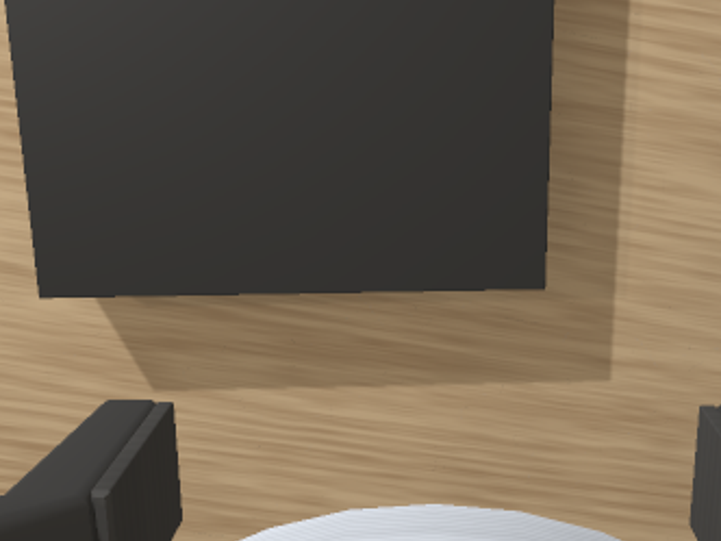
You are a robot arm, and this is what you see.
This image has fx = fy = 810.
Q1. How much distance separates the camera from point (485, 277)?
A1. Approx. 15.1 inches

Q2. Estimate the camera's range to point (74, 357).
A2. Approx. 17.9 inches

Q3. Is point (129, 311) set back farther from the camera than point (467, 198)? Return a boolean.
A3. True

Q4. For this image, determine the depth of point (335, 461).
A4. Approx. 18.4 inches

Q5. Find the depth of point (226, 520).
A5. Approx. 18.9 inches

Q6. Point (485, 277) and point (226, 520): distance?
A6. Approx. 8.5 inches

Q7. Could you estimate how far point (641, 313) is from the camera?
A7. Approx. 17.3 inches

